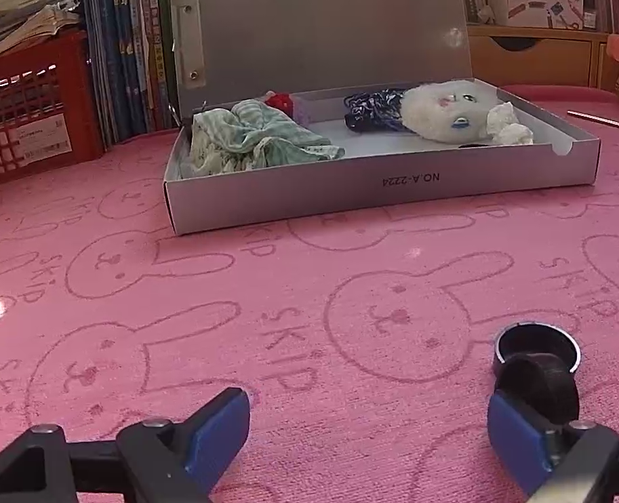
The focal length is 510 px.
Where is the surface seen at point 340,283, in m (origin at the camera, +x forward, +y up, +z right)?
(0.244, -0.015, 0.015)

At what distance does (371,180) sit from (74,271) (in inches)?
7.42

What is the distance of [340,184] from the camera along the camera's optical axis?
0.993 ft

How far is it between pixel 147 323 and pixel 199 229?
88 mm

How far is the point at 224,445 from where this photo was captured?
0.123m

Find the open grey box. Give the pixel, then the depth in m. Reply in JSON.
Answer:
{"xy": [371, 186], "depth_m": 0.305}

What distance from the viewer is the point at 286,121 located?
0.344 meters

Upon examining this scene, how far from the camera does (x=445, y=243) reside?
0.873 feet

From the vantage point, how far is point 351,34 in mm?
499

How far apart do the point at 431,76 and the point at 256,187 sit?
306 millimetres

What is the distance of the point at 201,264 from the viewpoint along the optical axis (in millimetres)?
274

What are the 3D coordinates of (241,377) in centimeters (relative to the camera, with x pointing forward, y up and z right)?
(19.3, -4.9, -2.7)

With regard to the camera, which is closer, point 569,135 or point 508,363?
point 508,363

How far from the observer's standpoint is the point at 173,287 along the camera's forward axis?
257 mm

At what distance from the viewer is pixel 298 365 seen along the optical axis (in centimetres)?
19.6

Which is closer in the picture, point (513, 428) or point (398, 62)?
point (513, 428)

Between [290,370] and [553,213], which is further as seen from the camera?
[553,213]

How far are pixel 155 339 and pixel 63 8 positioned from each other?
36.3cm
